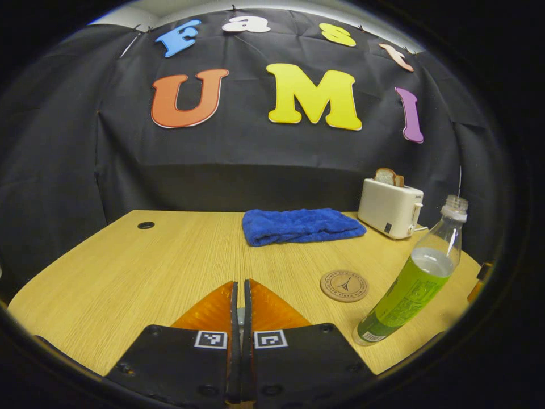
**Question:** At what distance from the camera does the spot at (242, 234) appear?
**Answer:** 43.1 cm from the camera.

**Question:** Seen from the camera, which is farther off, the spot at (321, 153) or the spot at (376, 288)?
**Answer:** The spot at (321, 153) is further.

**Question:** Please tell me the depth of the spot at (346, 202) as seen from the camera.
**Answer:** It's about 60.1 cm away.

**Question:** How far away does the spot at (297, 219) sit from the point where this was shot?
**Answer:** The depth is 48.8 cm.

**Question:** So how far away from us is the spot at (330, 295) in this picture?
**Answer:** Somewhere near 23.5 cm.

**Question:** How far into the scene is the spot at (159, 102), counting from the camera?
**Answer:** 45.5 cm or so.

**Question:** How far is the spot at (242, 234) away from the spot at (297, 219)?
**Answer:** roughly 15.5 cm

